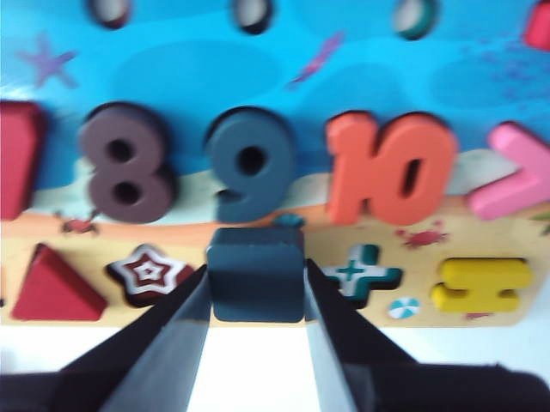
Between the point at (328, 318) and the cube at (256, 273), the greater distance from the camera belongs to the cube at (256, 273).
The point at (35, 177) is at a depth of 128 mm.
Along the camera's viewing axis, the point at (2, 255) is 147 mm out.
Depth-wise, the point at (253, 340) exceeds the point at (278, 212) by 39 mm.
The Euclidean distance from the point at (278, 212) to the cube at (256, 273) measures 24 mm.
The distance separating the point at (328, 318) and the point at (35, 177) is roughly 106 mm.
